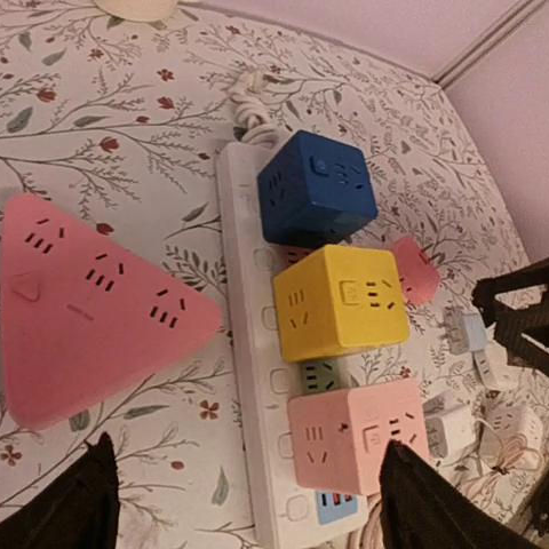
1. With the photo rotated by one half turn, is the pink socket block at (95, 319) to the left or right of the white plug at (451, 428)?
right
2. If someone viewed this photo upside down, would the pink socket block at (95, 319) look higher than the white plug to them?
no
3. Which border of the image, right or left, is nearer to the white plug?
right
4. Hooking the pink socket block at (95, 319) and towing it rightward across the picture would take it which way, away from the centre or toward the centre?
toward the centre
